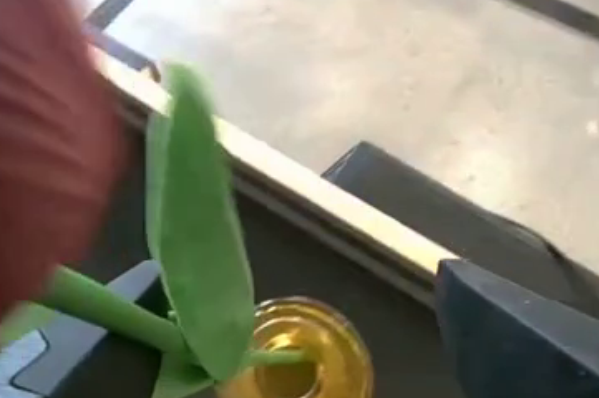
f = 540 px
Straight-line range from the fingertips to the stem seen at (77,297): 51 mm.
